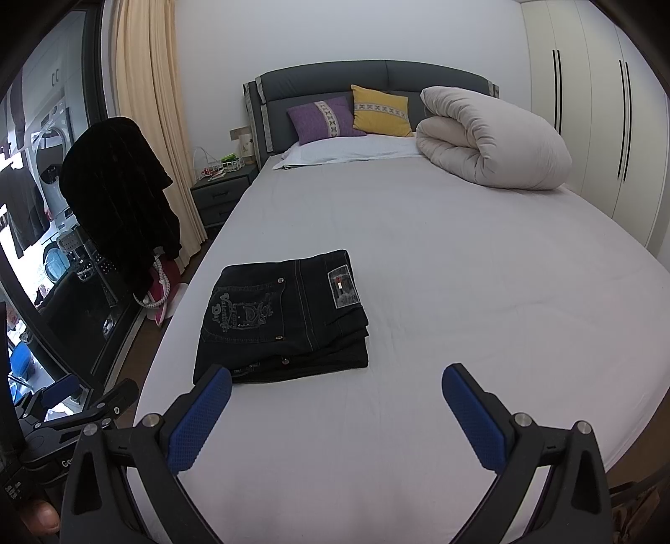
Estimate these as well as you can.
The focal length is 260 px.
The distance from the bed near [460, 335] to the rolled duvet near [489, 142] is 31.5 inches.
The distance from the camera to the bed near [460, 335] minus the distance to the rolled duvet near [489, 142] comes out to -14.3 inches.
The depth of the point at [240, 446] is 10.2 inches.
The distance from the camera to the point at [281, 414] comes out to 11.6 inches.
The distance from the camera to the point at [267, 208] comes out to 32.0 inches.
